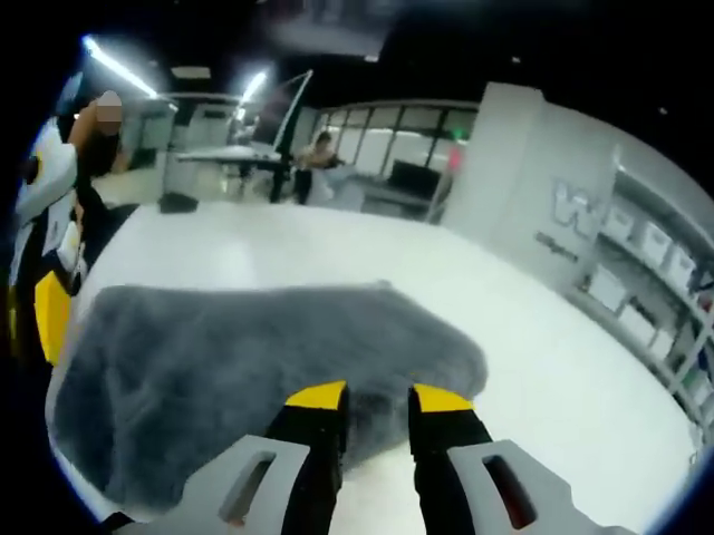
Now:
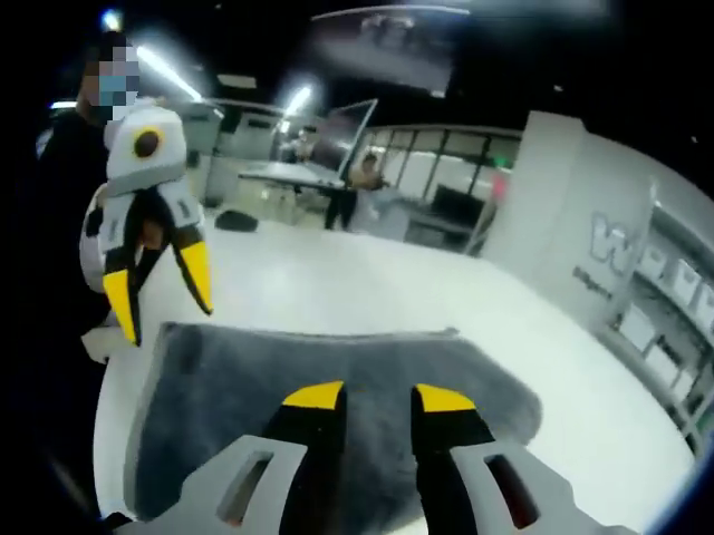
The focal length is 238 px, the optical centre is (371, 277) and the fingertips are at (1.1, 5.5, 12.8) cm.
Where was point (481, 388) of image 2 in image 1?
[406, 337]
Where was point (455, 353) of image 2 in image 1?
[378, 302]
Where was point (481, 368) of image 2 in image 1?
[407, 316]
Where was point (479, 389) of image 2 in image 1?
[404, 338]
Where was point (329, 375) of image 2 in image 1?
[246, 327]
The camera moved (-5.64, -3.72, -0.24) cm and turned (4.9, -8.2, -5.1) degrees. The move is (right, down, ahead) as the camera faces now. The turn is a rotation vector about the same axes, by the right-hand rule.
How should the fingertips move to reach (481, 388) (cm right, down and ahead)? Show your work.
In image 1: (406, 337)
Lens distortion: too large to triangulate
Depth by eye: about 20.6 cm
Right of the camera: about 11.3 cm
Down from the camera: about 11.4 cm
From the fingertips = (right, down, depth) - fingertips = (11.3, 11.4, 20.6) - (1.1, 5.5, 12.8) = (10.2, 5.9, 7.8) cm
Is that point where the fingertips would close? no
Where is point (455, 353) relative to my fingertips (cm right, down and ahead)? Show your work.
In image 1: (378, 302)
Lens distortion: too large to triangulate
Depth by eye: about 25.8 cm
Right of the camera: about 9.9 cm
Down from the camera: about 9.0 cm
From the fingertips = (right, down, depth) - fingertips = (9.9, 9.0, 25.8) - (1.1, 5.5, 12.8) = (8.8, 3.5, 13.0) cm
Is that point where the fingertips would close? no
